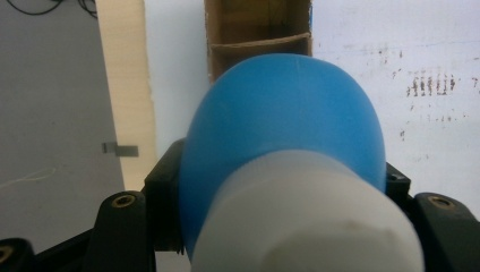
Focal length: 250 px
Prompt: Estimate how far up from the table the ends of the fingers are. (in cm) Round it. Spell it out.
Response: Thirty-one centimetres

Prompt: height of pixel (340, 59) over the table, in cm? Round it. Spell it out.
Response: Zero centimetres

